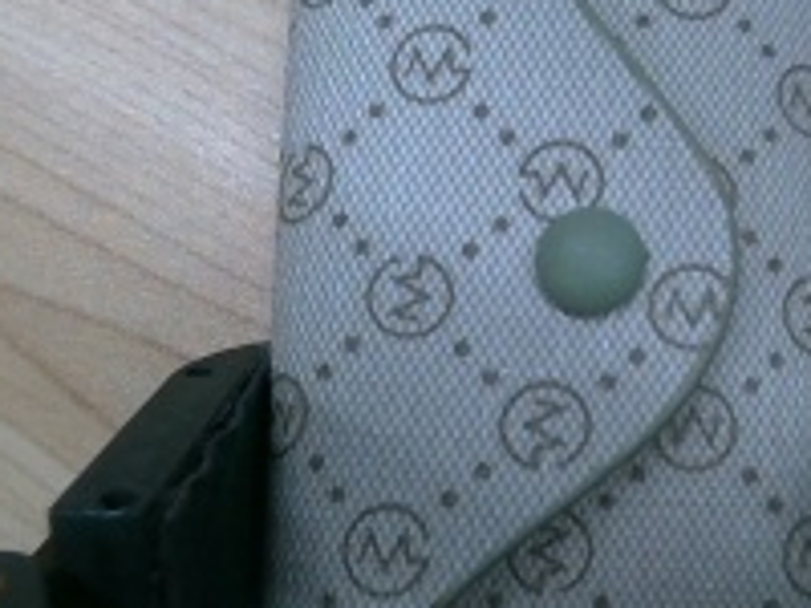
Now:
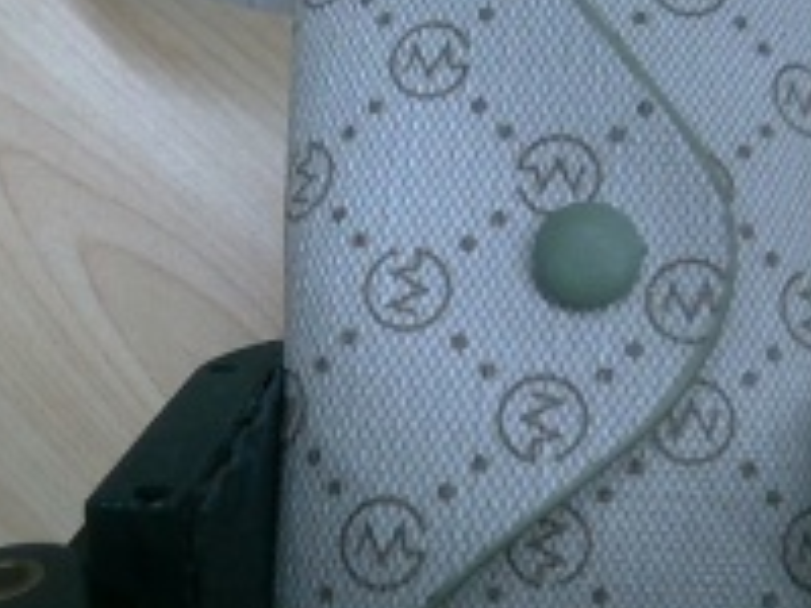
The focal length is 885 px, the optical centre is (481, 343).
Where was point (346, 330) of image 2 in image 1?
moved
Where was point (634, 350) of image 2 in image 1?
moved
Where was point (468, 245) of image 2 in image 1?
moved
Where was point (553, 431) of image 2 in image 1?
moved
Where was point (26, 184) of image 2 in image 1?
out of view
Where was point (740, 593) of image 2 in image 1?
moved
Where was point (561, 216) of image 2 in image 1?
moved
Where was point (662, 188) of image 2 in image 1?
moved
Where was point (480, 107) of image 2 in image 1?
moved
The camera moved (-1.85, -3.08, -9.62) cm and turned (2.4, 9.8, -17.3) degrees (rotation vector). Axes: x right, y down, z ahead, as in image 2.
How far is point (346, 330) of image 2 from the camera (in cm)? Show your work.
Match in image 1: it moved, so can't triangulate
Depth by eye ≈ 8.3 cm
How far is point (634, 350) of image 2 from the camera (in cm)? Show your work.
Match in image 1: it moved, so can't triangulate
Depth by eye ≈ 8.1 cm
